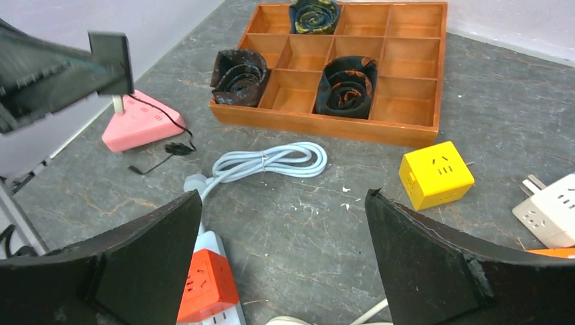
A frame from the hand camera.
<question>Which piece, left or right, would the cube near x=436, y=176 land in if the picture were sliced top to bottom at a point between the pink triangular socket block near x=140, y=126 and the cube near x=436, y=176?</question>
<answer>right</answer>
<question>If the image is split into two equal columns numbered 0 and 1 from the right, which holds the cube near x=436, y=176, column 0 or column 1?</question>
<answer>column 0</answer>
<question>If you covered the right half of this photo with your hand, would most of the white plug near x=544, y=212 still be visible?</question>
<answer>no</answer>
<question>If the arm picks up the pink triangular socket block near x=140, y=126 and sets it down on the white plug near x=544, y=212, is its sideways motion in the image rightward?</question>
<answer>yes</answer>
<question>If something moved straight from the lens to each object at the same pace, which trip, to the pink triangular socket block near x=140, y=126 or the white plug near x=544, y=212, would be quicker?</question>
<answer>the white plug</answer>
